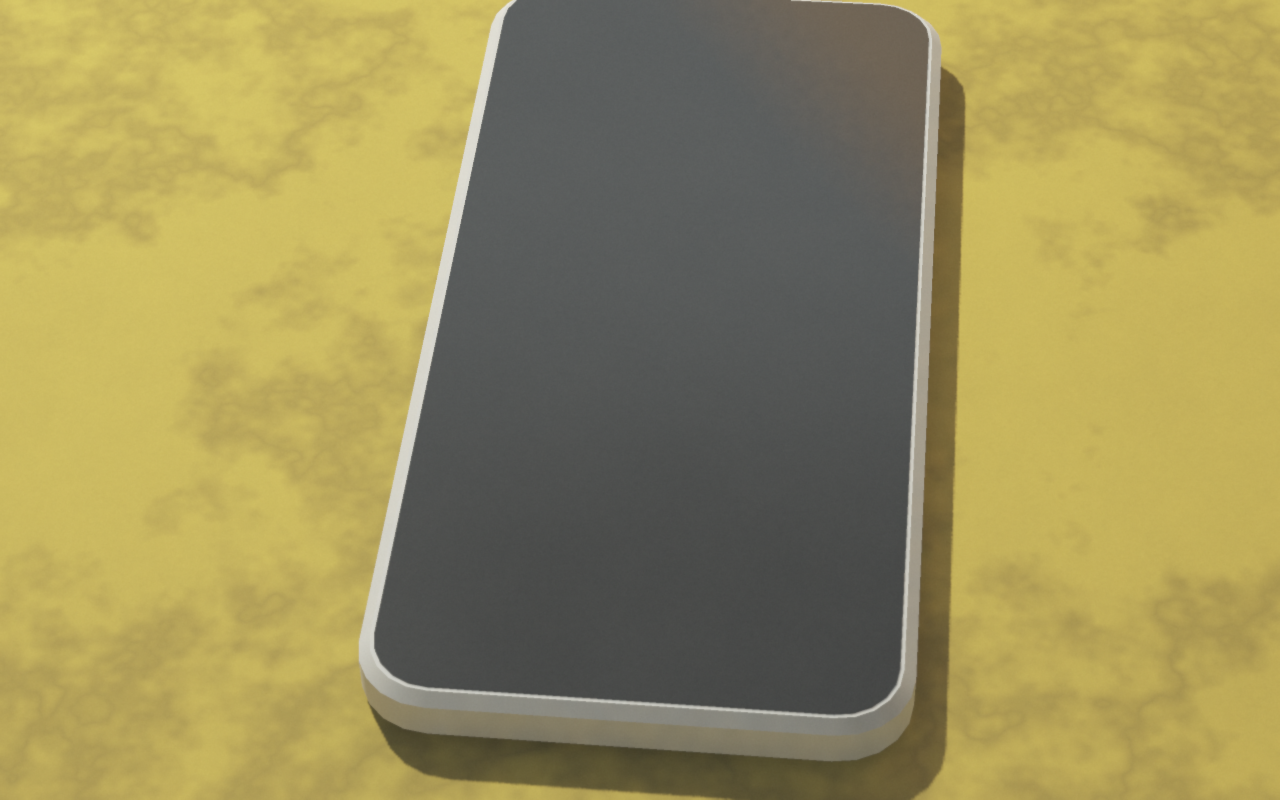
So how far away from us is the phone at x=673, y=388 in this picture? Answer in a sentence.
From the lens, the phone at x=673, y=388 is about 38.8 centimetres away.
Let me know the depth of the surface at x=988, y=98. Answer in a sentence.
The surface at x=988, y=98 has a depth from the camera of 44.2 centimetres.
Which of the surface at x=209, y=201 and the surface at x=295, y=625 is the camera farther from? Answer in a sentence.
Of the pair the surface at x=209, y=201 and the surface at x=295, y=625, the one farther out is the surface at x=209, y=201.
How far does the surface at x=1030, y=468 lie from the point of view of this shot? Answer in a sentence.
Along the camera's viewing axis, the surface at x=1030, y=468 is 38.8 centimetres out.
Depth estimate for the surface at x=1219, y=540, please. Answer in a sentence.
The surface at x=1219, y=540 appears at a camera distance of 37.8 centimetres.
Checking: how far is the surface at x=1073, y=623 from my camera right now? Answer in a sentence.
The estimated depth of the surface at x=1073, y=623 from the camera is 36.9 centimetres.
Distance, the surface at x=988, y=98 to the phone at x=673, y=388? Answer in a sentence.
The distance from the surface at x=988, y=98 to the phone at x=673, y=388 is 8.5 centimetres.
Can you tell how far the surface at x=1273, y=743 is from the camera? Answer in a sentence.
The distance from the camera to the surface at x=1273, y=743 is 35.5 centimetres.
